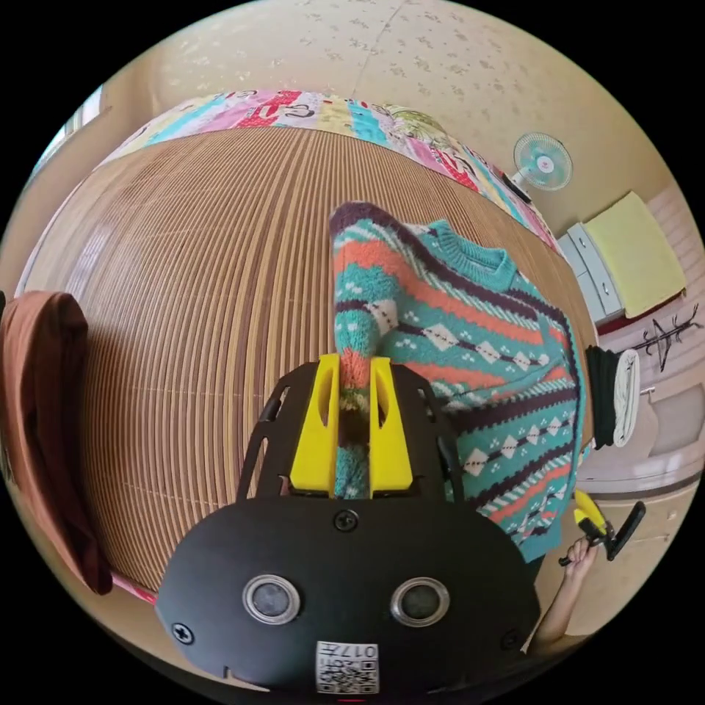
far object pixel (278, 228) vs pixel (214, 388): pixel (278, 228)
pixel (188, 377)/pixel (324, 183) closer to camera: pixel (188, 377)
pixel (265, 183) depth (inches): 10.2
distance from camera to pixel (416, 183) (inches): 15.8
